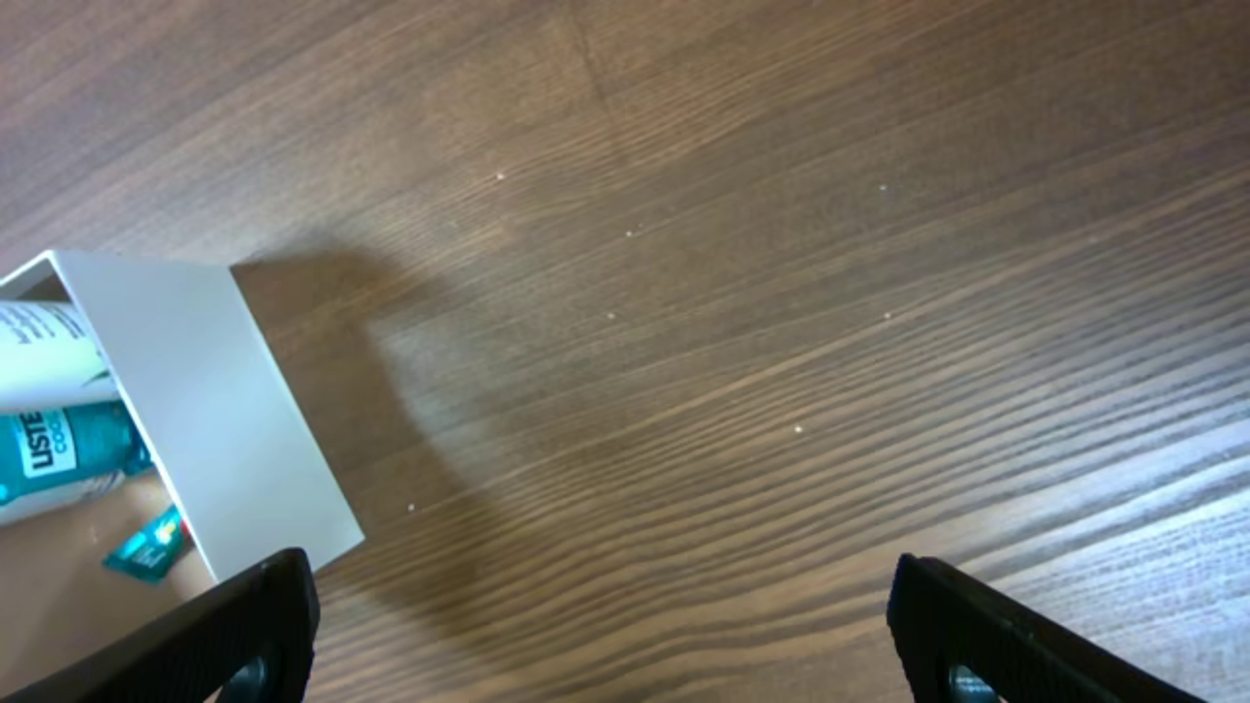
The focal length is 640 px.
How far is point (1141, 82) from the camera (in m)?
0.296
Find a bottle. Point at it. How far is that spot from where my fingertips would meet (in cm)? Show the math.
Where the fingertips would meet: pixel (617, 582), depth ~ 9.5 cm
Bottle: pixel (53, 370), depth ~ 27.2 cm
Forward = object depth - fingertip depth = 27.2 - 9.5 = 17.7 cm
Right of the fingertips ~ -24.5 cm
Down from the fingertips ~ -2.6 cm
Total distance = sqrt(forward**2 + right**2 + down**2) = sqrt(17.7**2 + (-24.5)**2 + (-2.6)**2) = 30.3 cm
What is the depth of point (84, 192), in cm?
39.2
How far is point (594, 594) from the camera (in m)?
0.352
